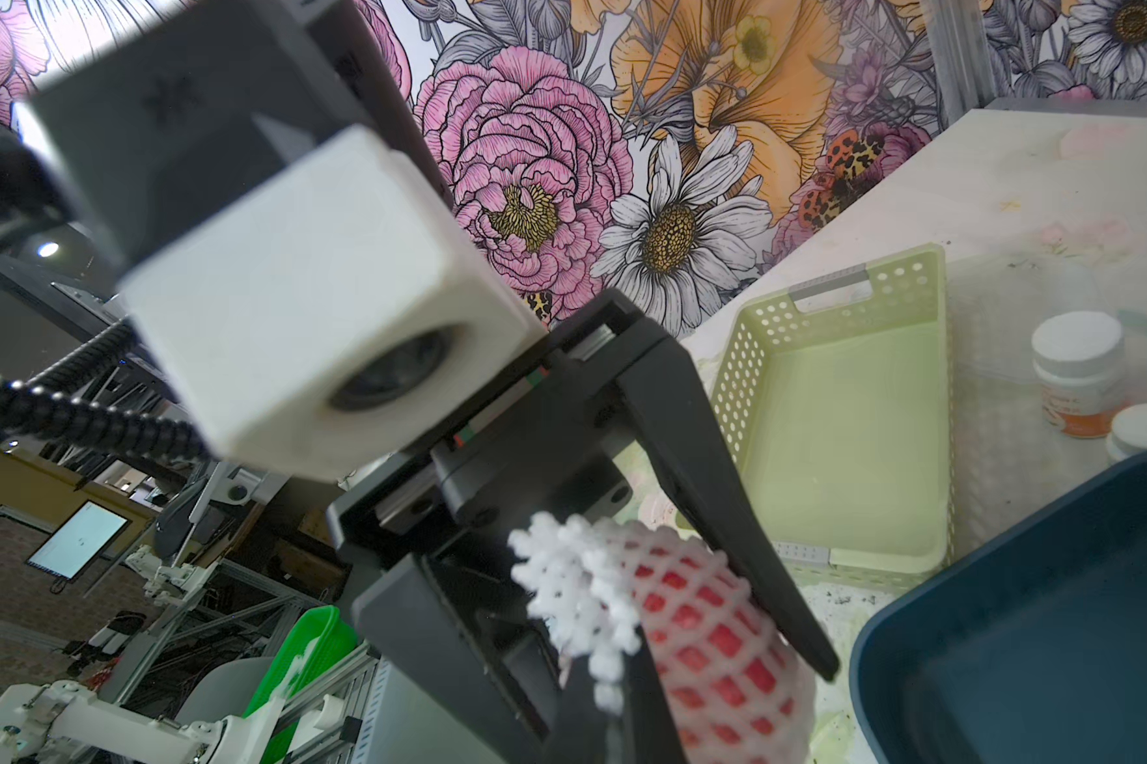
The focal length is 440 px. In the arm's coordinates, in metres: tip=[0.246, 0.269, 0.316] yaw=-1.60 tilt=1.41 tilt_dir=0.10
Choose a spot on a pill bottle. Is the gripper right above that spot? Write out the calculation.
Pill bottle: pixel (1078, 342)
Spot straight below the gripper: (616, 641)
Offset right in the picture ≈ 0.201 m
Offset up in the picture ≈ 0.198 m
Picture right, in the arm's axes = (cos(yaw), sin(yaw)) = (cos(-1.60), sin(-1.60)) = (-0.029, -1.000)
Picture up, in the arm's axes = (-sin(yaw), cos(yaw)) = (1.000, -0.029)
Move = offset right × picture right + offset up × picture up = 0.201 × (-0.029, -1.000) + 0.198 × (1.000, -0.029) = (0.192, -0.207) m
Target = tip + move = (0.246, 0.269) + (0.192, -0.207) = (0.438, 0.062) m
Length of the move = √(0.192² + (-0.207)²) = 0.282 m
Lined up (within 0.02 m)? 0.282 ≥ 0.02, so no
